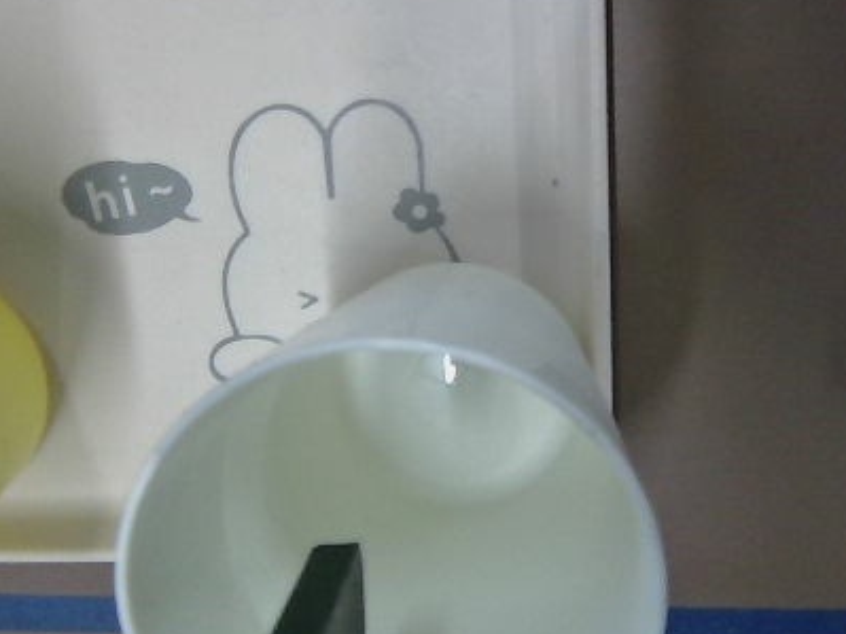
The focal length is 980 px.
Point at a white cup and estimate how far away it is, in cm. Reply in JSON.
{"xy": [433, 425], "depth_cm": 22.1}
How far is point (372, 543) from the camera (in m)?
0.203
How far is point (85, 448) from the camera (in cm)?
22.5
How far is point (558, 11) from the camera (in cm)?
19.8
